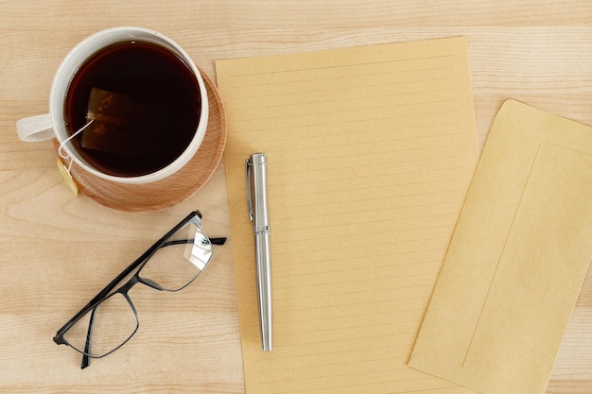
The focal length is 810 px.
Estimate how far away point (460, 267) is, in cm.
56.8
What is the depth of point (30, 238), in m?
0.57
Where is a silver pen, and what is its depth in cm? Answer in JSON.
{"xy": [261, 242], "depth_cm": 55.9}
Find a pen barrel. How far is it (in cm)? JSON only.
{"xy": [264, 288], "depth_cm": 55.8}
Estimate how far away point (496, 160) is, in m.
0.57
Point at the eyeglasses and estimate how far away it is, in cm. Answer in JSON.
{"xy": [151, 273], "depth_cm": 56.6}
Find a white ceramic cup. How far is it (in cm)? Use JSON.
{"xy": [61, 89], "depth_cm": 50.7}
